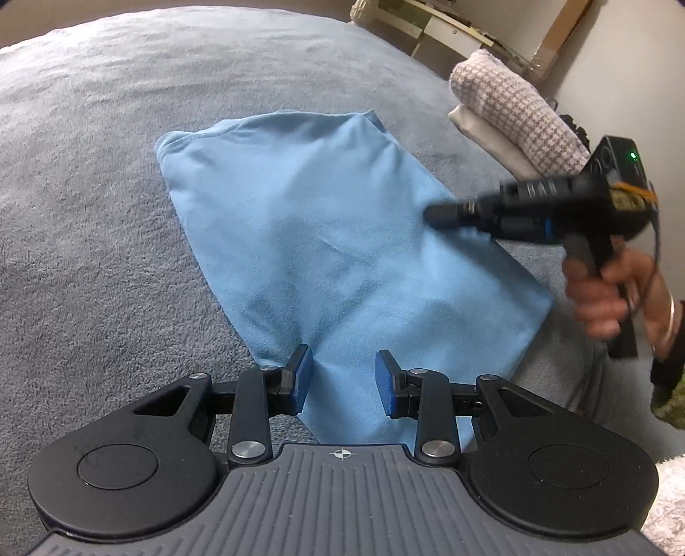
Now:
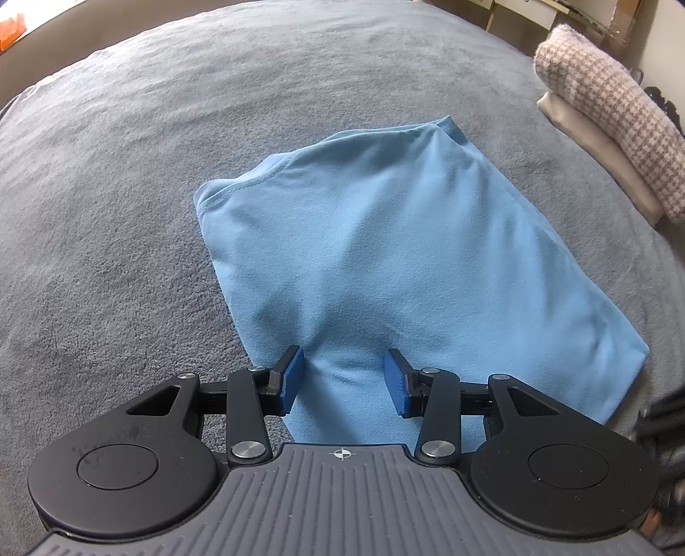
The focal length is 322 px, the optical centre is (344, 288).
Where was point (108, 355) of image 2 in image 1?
[60, 266]
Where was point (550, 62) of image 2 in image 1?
[465, 79]
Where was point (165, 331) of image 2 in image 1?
[120, 245]
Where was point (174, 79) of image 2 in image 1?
[134, 59]
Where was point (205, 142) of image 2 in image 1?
[163, 108]
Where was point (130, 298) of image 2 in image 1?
[87, 220]
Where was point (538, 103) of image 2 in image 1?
[450, 114]
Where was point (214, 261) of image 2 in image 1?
[171, 191]
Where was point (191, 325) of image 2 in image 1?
[146, 242]
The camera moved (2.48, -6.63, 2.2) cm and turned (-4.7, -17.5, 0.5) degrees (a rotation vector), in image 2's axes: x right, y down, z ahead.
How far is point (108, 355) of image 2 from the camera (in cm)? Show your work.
Match in image 1: (60, 266)
Lens distortion: too large to triangulate
Depth by eye ≈ 15.9 cm
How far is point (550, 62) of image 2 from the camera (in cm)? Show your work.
Match in image 1: (465, 79)
Lens distortion: too large to triangulate
Depth by eye ≈ 28.9 cm
